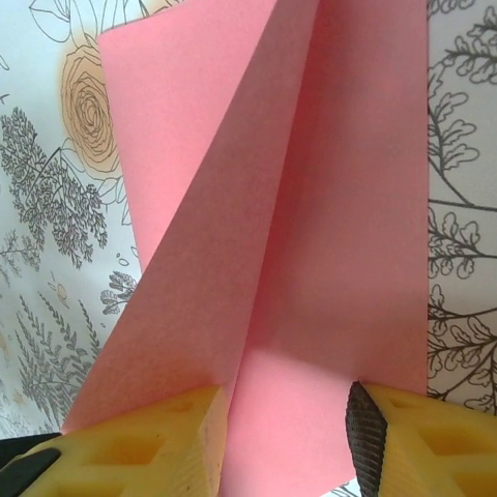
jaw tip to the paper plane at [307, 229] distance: 40 mm
